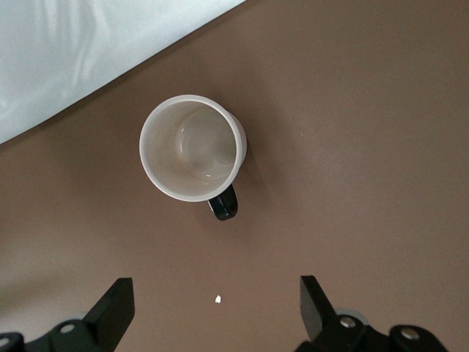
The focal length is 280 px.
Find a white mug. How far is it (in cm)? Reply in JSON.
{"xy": [193, 148], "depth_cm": 34.0}
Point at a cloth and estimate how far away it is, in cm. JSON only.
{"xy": [72, 50], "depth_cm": 33.7}
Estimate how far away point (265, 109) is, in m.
0.322
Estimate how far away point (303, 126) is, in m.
0.319
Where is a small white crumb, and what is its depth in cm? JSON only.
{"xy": [218, 299], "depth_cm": 36.6}
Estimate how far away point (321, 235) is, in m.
0.336
